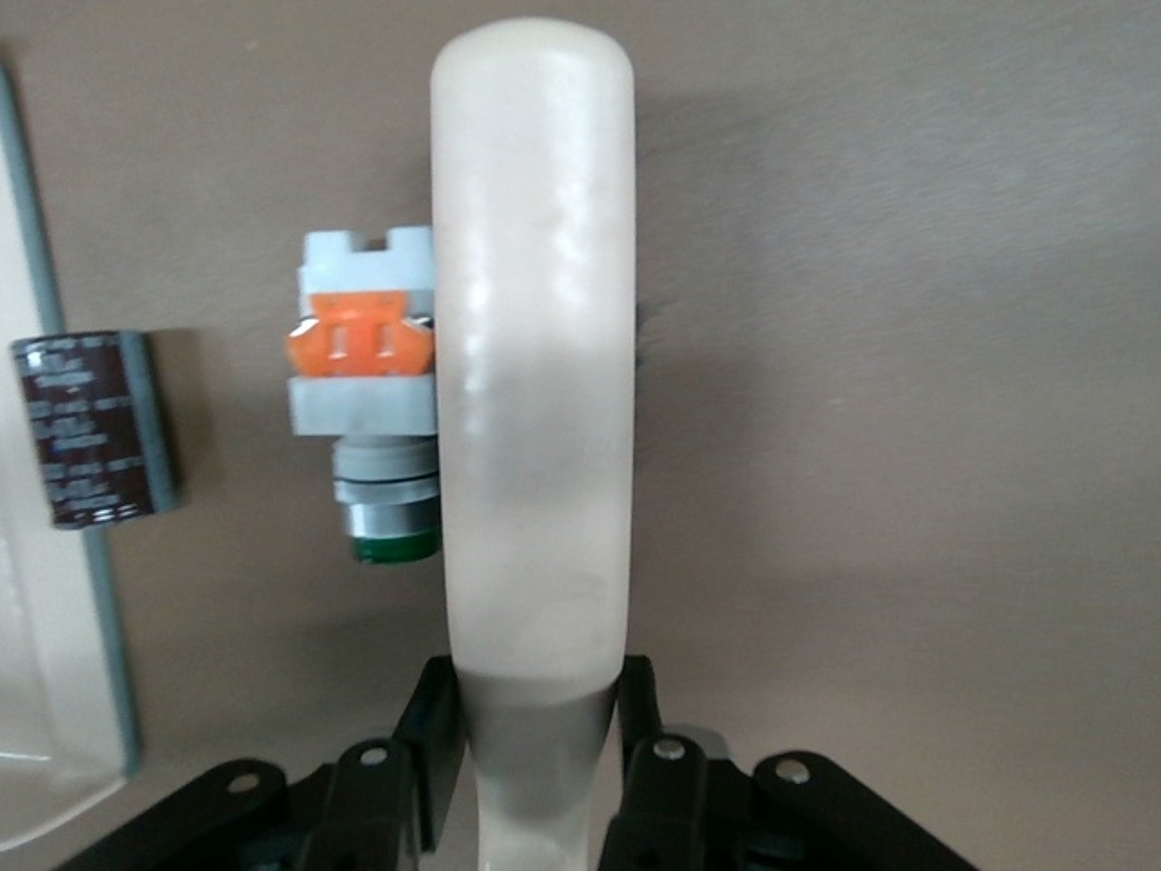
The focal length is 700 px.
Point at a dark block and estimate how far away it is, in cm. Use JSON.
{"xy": [91, 427], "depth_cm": 18.7}
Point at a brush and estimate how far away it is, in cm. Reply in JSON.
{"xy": [536, 363], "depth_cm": 12.7}
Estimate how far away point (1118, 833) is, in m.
0.186
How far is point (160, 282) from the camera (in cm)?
19.8
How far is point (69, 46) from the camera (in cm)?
18.9
